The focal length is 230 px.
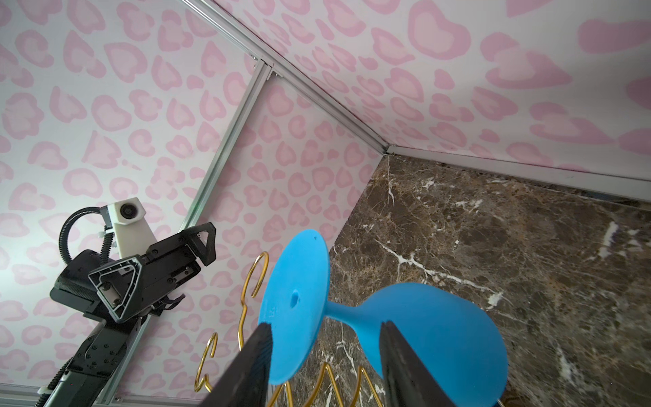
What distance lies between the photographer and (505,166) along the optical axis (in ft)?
1.237

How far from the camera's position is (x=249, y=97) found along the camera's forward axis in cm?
56.2

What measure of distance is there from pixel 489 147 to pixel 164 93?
68.5 centimetres

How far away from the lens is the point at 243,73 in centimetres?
56.4

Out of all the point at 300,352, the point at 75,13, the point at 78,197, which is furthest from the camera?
the point at 78,197

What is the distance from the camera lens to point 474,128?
0.360m

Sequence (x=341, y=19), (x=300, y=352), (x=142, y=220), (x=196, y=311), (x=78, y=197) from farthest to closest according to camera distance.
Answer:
(x=196, y=311) > (x=78, y=197) > (x=142, y=220) > (x=341, y=19) > (x=300, y=352)

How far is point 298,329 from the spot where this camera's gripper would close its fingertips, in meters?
0.023

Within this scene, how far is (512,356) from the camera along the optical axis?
27.1cm

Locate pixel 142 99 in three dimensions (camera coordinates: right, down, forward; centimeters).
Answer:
(-41.7, -22.7, 52.3)

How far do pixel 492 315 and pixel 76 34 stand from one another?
877 millimetres

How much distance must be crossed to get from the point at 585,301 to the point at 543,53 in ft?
0.790

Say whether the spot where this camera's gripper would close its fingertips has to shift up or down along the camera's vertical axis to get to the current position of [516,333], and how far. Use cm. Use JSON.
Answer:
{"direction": "down", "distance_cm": 9.6}

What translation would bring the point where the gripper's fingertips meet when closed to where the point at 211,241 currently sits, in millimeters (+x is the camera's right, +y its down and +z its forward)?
(-167, 1, 248)

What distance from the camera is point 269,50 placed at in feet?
1.772

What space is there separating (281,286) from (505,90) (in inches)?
12.25

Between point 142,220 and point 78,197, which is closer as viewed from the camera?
point 142,220

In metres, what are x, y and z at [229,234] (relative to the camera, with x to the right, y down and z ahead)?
(-0.278, 0.084, 0.676)

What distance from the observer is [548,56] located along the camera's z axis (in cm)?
19.9

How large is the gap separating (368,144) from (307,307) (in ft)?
2.180

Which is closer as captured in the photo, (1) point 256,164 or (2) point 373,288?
(2) point 373,288

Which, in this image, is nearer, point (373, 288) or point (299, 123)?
point (373, 288)

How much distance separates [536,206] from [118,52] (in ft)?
2.672

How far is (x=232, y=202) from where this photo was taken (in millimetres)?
652

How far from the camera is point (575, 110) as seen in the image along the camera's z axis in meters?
0.228

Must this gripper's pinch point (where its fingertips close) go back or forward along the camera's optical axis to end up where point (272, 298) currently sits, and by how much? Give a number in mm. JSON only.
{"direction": "forward", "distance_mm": 55}

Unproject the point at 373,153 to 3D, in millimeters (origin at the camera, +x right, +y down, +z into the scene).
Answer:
(162, -154, 737)
